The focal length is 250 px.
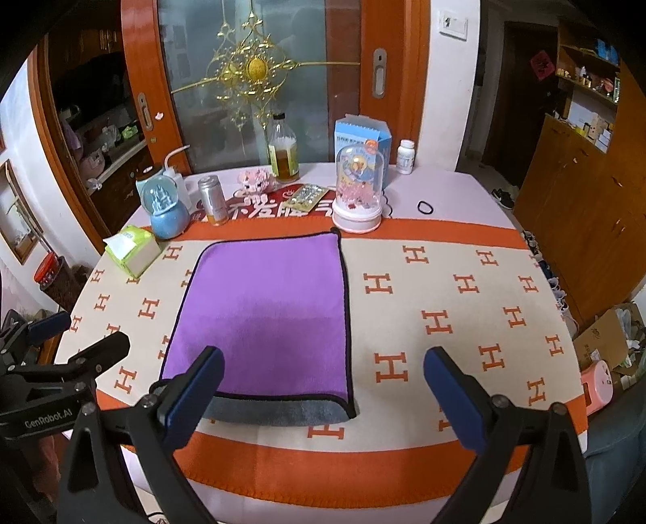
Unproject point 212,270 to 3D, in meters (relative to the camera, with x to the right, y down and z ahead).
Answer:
(-0.213, -0.014, 0.439)

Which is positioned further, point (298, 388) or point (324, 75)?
point (324, 75)

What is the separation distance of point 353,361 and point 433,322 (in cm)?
14.5

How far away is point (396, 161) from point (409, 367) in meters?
0.598

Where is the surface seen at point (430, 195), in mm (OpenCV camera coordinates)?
(286, -221, 598)

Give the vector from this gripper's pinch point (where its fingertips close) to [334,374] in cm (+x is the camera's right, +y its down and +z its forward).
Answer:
(1.3, 9.5, 18.7)

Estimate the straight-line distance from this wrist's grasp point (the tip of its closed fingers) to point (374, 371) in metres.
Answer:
0.223

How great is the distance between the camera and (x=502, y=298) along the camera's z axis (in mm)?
383

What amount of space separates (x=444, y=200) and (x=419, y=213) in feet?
0.383

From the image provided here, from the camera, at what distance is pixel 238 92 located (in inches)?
22.32

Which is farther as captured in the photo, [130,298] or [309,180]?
[309,180]

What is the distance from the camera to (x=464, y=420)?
70 millimetres

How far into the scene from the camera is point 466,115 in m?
0.556

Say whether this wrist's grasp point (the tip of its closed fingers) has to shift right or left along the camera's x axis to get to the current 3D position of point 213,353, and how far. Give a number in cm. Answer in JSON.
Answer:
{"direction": "left", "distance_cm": 5.3}

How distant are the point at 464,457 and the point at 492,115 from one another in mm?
3464

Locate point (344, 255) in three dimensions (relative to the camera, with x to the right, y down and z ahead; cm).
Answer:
(3.7, -4.1, 45.9)

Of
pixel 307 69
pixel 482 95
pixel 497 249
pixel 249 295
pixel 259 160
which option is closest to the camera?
pixel 249 295

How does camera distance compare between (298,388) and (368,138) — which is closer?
(298,388)

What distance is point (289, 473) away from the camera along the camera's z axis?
23.2 centimetres

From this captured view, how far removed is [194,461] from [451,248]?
23.21 inches

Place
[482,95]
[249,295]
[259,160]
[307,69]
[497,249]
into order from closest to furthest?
1. [249,295]
2. [497,249]
3. [307,69]
4. [259,160]
5. [482,95]

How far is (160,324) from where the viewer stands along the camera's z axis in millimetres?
367

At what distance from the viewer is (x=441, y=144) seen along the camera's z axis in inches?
25.64

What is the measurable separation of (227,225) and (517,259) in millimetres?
682

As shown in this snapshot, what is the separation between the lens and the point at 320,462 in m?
0.242

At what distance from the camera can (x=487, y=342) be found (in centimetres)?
33.2

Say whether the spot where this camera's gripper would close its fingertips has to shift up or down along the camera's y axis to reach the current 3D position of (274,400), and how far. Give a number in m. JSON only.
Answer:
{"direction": "down", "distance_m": 0.121}
